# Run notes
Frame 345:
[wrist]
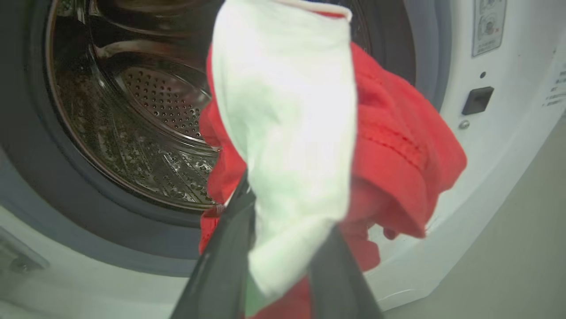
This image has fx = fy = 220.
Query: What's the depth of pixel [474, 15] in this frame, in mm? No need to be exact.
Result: roughly 142 millimeters
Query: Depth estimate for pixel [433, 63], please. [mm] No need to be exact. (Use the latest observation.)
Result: roughly 156 millimeters
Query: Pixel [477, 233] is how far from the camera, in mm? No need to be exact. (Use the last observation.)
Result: roughly 297 millimeters
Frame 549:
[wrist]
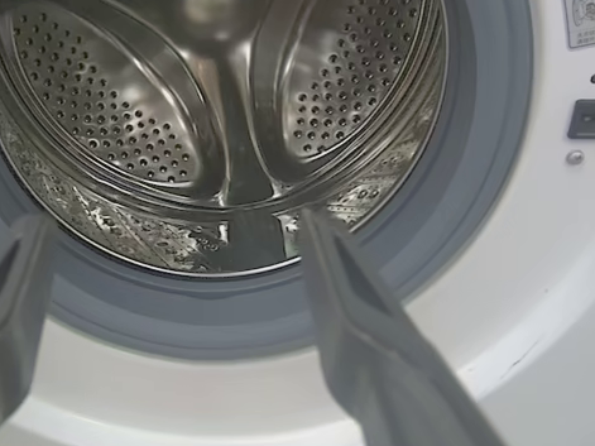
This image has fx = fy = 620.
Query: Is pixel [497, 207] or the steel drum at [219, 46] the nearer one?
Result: pixel [497, 207]
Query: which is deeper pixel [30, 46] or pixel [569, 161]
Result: pixel [30, 46]
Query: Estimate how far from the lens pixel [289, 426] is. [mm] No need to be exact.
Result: roughly 460 millimeters
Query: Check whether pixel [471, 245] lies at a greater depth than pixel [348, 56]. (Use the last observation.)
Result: no
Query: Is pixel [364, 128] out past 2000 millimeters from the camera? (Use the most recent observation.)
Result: no
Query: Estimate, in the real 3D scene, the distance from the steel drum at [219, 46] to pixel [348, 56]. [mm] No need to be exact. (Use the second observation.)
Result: roughly 153 millimeters
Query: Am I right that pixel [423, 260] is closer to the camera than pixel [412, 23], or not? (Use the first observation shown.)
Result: no
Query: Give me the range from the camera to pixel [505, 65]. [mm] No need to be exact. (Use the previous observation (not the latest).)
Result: roughly 167 millimeters
